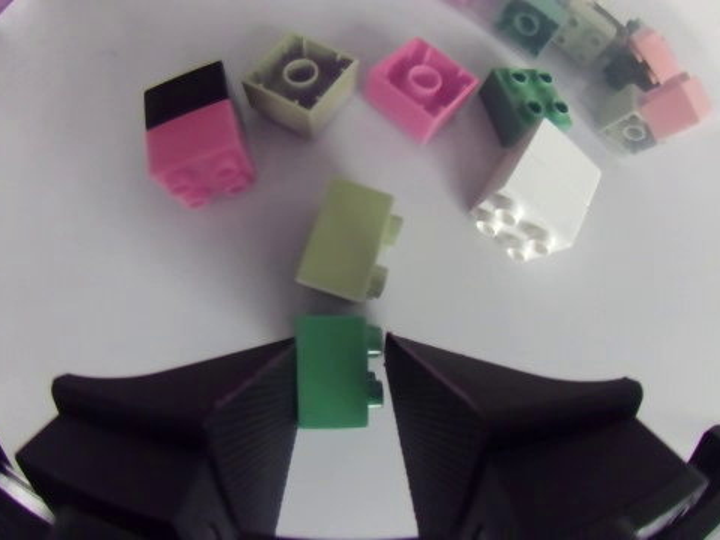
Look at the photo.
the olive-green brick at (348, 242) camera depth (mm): 92
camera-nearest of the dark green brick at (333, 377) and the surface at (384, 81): dark green brick at (333, 377)
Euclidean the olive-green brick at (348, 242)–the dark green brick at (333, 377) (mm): 36
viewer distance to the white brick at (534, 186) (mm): 100
